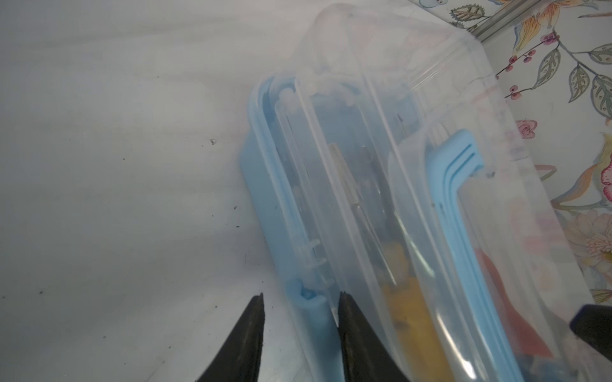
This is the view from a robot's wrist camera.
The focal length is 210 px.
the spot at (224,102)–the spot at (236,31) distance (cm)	7.6
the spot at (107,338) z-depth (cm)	11.8
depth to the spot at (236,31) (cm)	20.5
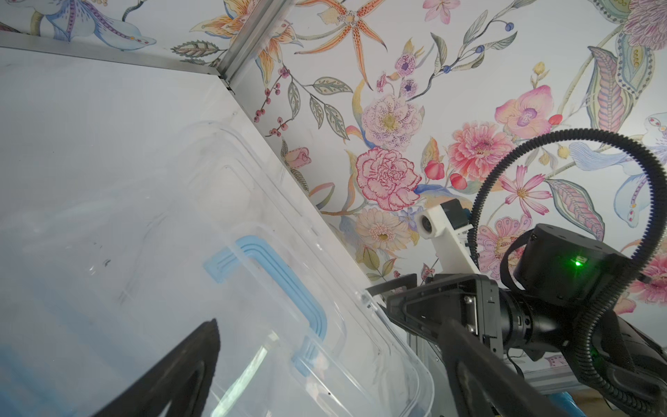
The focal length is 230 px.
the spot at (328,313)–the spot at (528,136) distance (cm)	47.9
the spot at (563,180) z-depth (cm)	44.6
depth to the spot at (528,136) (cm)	43.9
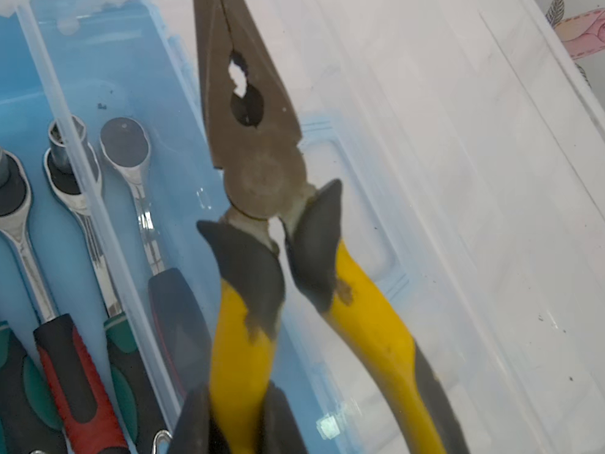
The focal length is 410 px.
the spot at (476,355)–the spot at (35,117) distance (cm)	30.6
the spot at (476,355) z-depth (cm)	30.5
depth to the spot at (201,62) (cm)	9.0
